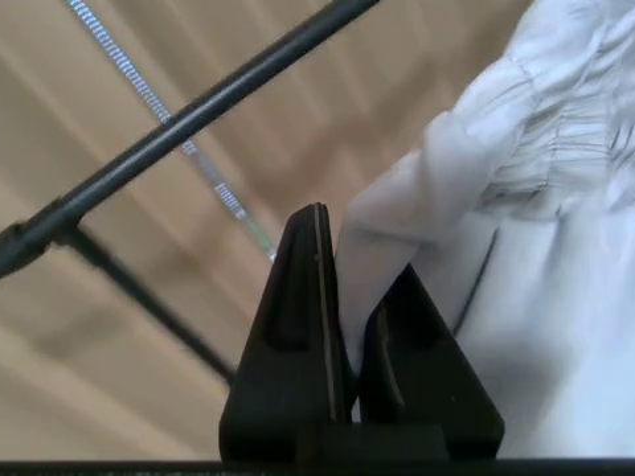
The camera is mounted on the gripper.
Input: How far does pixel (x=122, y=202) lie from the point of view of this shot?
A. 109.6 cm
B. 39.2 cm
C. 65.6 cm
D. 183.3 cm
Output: C
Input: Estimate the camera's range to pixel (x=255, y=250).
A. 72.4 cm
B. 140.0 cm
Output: A
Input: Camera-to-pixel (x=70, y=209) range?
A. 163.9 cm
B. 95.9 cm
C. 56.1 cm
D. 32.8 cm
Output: D
